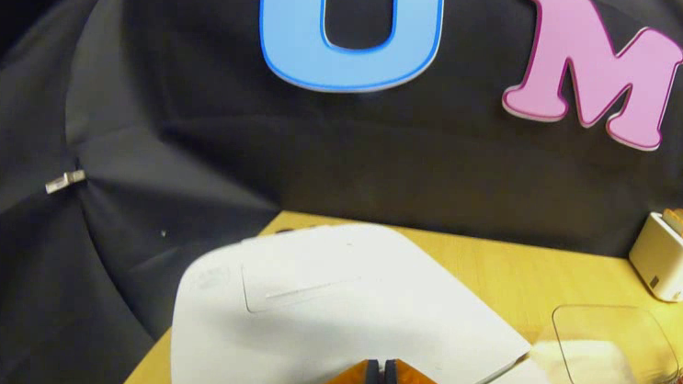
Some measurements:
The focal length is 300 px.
**Estimate the camera's range to the surface at (165, 260).**
66.5 centimetres

**Estimate the camera's range to the surface at (449, 136).**
45.2 centimetres

**Estimate the camera's range to the surface at (579, 293).**
42.6 centimetres

**Estimate the camera's range to the surface at (274, 74).**
46.4 centimetres

**Estimate the camera's range to the surface at (507, 224).**
51.8 centimetres

**Estimate the camera's range to the surface at (461, 96).**
40.9 centimetres

**If you stretched a string from the surface at (274, 74) straight to the surface at (507, 224), how long would it be?**
54.1 centimetres

